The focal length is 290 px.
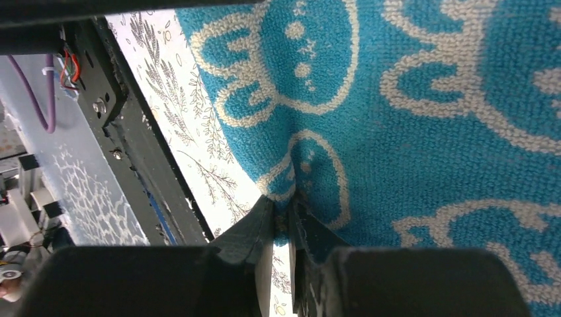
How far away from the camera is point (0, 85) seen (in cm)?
54.9

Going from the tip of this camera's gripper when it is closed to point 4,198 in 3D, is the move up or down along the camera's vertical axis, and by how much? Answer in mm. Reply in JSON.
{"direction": "down", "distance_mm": 74}

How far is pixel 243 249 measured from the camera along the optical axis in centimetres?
7.4

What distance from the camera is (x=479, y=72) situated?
0.245 feet

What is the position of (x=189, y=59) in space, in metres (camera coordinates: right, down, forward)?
(-0.058, -0.063, 0.176)

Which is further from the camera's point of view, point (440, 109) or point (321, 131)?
point (321, 131)

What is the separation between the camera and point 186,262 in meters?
0.032

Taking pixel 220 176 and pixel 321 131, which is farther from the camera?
pixel 220 176

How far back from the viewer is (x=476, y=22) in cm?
7.2

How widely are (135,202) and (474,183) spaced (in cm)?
30.2

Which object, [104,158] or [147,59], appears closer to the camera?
[147,59]

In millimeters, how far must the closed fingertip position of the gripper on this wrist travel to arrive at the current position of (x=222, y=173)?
60

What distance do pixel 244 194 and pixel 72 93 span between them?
10.33 inches

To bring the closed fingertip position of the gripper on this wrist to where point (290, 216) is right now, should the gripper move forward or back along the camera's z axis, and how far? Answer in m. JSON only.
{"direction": "back", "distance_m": 0.032}

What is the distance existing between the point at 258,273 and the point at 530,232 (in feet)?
0.259

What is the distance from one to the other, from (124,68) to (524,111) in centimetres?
25.7

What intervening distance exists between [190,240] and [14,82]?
0.467m

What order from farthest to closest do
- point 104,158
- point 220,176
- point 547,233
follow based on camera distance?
point 104,158 > point 220,176 > point 547,233

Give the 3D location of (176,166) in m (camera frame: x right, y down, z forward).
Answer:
(-0.086, 0.004, 0.232)

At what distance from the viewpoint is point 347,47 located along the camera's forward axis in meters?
0.092

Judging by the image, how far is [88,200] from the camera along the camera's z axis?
1.377 feet

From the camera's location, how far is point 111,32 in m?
0.230

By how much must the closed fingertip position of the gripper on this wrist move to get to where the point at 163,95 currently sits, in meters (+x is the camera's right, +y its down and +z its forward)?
(-0.086, -0.066, 0.058)

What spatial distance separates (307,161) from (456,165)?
0.054 m

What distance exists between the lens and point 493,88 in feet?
0.245

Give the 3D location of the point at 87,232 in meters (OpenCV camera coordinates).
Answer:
(-0.339, 0.123, 0.493)

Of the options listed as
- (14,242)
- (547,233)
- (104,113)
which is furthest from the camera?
(14,242)
